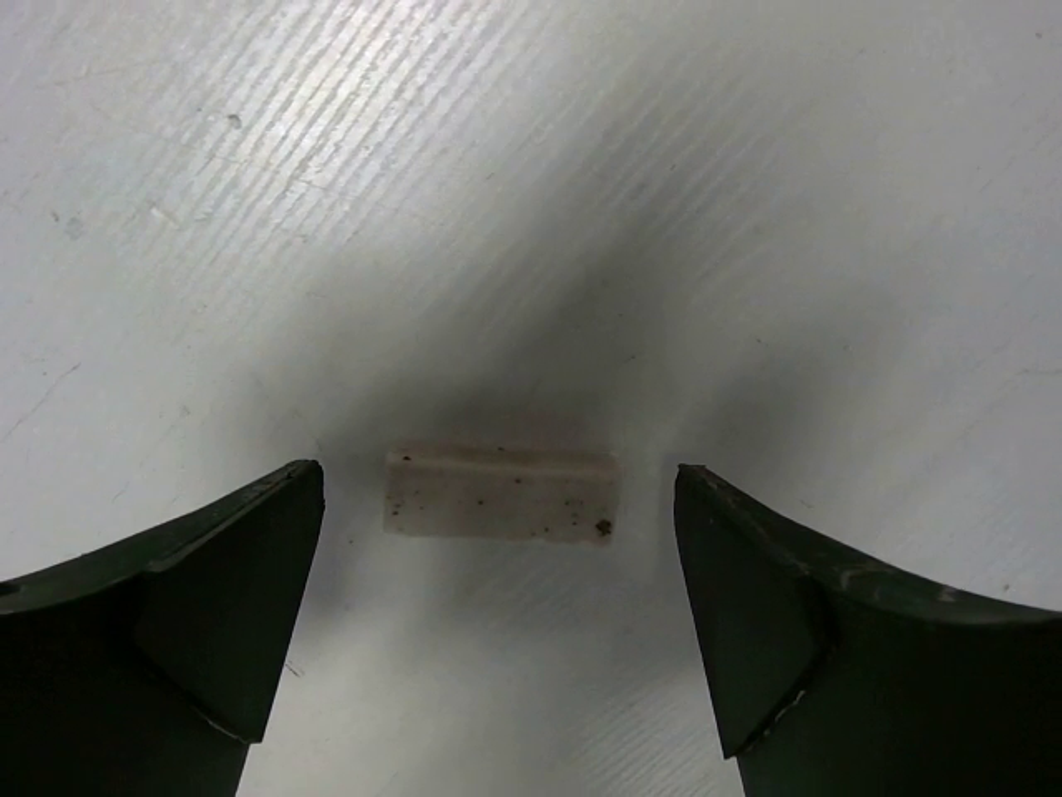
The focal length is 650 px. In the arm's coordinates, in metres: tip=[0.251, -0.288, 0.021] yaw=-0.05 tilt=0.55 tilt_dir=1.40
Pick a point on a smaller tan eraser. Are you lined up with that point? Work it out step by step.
Smaller tan eraser: pixel (448, 490)
Spot straight below the gripper: (495, 478)
Error right in the picture: about -0.010 m
Error up in the picture: about -0.001 m
Picture right, in the arm's axes = (cos(yaw), sin(yaw)) = (cos(-0.05), sin(-0.05)) = (0.999, -0.050)
Picture up, in the arm's axes = (-sin(yaw), cos(yaw)) = (0.050, 0.999)
Move = error right * picture right + error up * picture up = -0.010 * (0.999, -0.050) + (-0.001) * (0.050, 0.999) = (-0.010, 0.000) m
Goal = tip + move = (0.251, -0.288) + (-0.010, 0.000) = (0.241, -0.288) m
Distance to move = sqrt((-0.010)^2 + 0.000^2) = 0.010 m
Lined up (within 0.02 m)? 0.010 < 0.02, so yes
